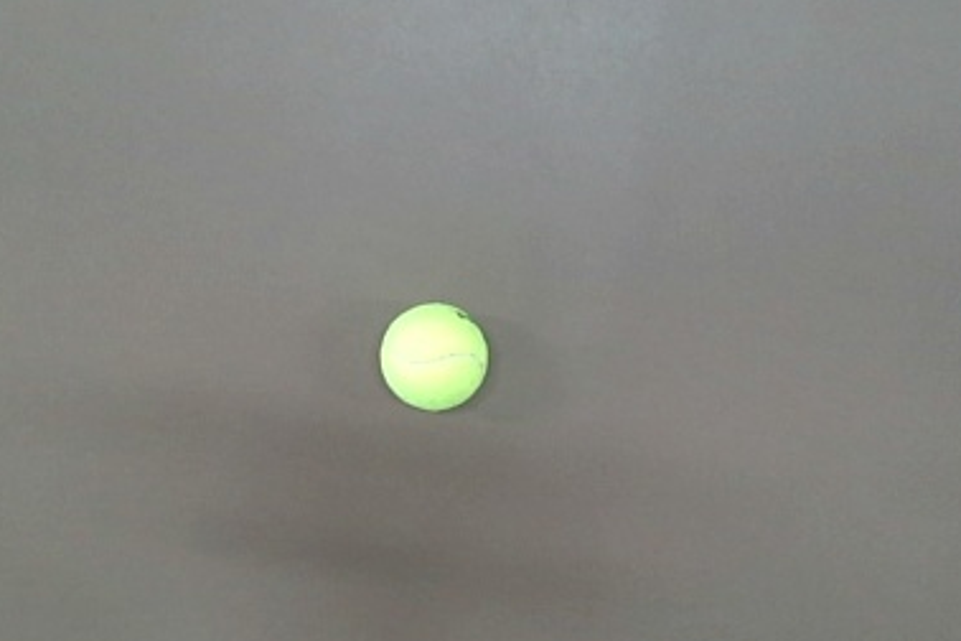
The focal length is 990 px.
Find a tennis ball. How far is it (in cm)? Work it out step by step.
Position in the image: (433, 352)
Edge pixels: (433, 303), (433, 410)
Span in the image = 410 − 303 = 107 px
Actual span ≈ 6.5 cm
Depth = focal length × actual span ÷ span in the image = 990 × 6.5 ÷ 107 = 60.1 cm
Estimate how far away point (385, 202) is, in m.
0.627
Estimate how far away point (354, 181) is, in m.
0.627
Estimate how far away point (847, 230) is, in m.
0.613
